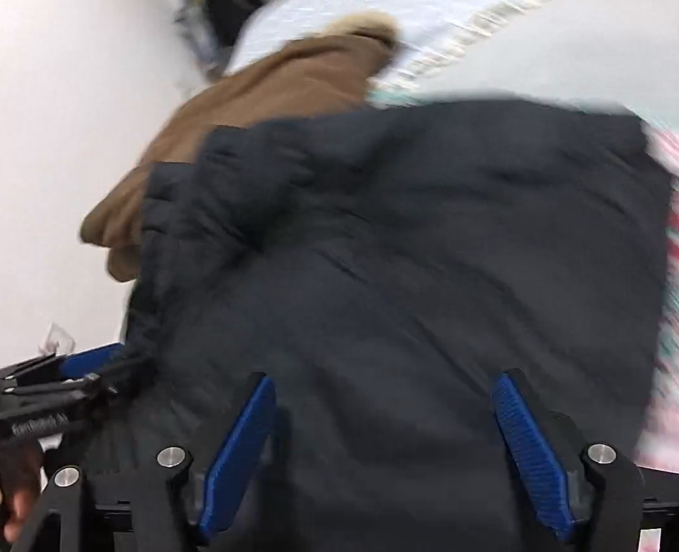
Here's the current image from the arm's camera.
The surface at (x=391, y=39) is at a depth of 48.8 centimeters.
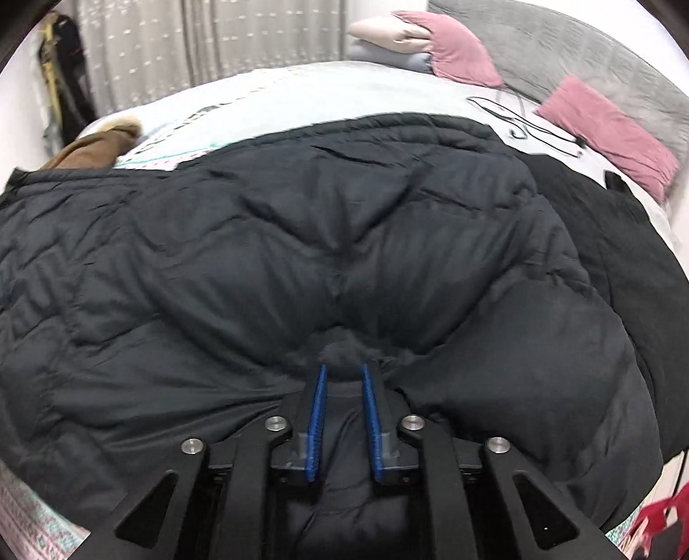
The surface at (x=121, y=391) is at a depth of 9.5 centimeters.
